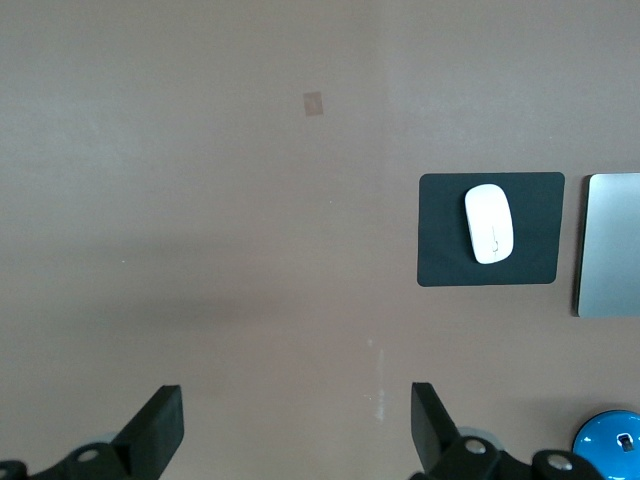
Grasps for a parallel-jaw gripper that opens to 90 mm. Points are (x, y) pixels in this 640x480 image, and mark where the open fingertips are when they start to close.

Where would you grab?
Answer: [[459, 229], [513, 217]]

